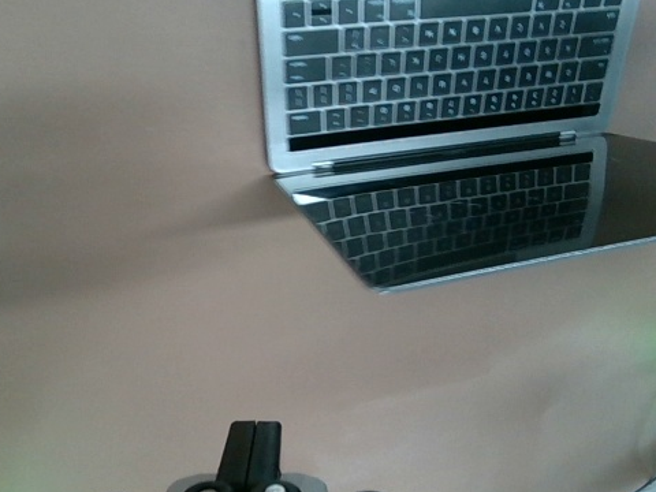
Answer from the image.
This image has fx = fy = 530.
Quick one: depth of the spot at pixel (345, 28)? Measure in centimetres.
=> 36.8
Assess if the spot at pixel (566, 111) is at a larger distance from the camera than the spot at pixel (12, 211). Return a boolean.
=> True
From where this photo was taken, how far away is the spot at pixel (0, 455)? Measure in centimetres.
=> 43.9
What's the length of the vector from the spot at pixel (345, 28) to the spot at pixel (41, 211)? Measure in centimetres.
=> 24.8
